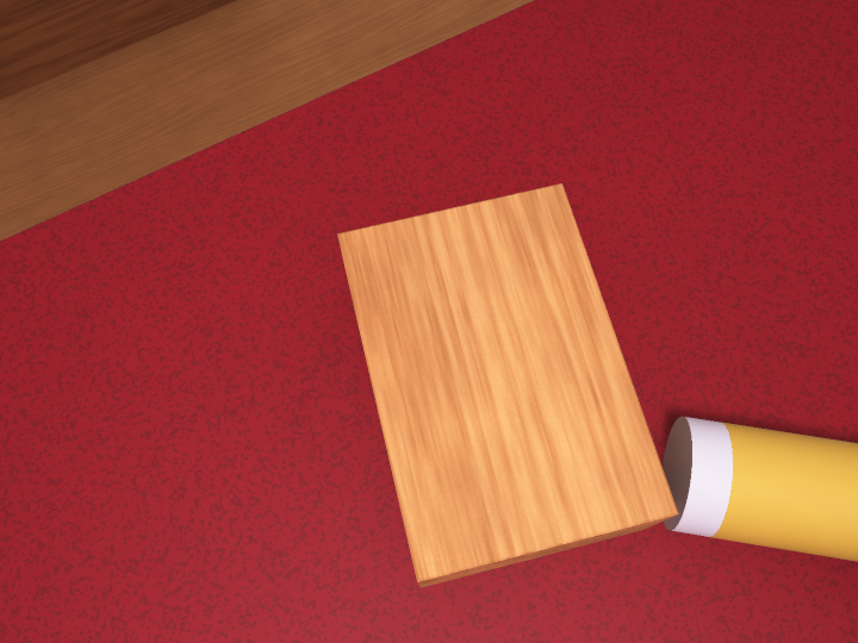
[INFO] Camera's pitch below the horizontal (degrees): 69°
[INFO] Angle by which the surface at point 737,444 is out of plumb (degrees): 64°
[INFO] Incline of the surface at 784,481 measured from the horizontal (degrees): 4°
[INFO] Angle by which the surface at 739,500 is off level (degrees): 29°
